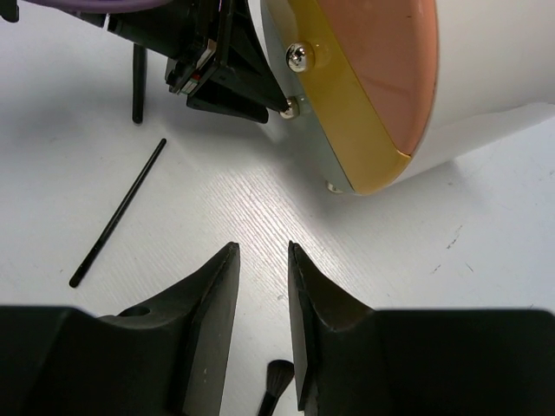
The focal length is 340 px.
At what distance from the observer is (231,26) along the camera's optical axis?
268 mm

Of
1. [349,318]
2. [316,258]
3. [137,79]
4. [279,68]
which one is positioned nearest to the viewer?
[349,318]

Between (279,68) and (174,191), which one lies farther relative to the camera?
(174,191)

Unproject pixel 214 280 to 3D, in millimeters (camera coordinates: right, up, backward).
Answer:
(-18, -20, -99)

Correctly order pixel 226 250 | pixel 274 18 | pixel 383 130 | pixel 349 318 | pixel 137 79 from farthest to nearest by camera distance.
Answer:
pixel 137 79 > pixel 274 18 > pixel 383 130 > pixel 226 250 > pixel 349 318

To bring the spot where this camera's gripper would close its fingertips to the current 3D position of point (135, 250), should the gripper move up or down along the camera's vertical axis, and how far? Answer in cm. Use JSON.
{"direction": "down", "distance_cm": 2.2}

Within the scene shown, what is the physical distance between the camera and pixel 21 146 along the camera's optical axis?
0.36 m

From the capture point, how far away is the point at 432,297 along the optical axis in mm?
358

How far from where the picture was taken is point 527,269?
0.37m

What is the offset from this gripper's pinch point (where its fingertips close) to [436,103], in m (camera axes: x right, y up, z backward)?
(0.087, 0.072, -0.022)

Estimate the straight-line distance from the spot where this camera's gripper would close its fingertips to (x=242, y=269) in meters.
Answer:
0.21

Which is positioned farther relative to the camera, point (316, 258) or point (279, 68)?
point (316, 258)

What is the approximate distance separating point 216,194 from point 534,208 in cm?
36.7

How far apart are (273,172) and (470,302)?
254mm

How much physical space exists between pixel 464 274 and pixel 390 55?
28.1 centimetres

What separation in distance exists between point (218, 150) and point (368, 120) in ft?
0.67

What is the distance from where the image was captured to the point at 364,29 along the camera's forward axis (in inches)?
7.27

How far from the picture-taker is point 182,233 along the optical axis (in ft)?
1.16

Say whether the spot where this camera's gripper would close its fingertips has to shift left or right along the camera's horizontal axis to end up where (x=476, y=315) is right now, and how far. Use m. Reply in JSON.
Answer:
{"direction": "right", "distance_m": 0.026}

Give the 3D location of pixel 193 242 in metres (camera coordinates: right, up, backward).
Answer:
(-0.087, -0.030, -0.353)

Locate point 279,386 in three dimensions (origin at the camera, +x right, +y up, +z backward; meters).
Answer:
(0.002, -0.165, -0.322)

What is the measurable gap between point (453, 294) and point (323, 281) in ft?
1.05

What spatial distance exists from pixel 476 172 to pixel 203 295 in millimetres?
405

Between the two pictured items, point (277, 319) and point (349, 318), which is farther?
point (277, 319)

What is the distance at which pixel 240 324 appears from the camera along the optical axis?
33.6 cm

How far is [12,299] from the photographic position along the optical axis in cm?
32.5

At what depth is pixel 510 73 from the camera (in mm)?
173
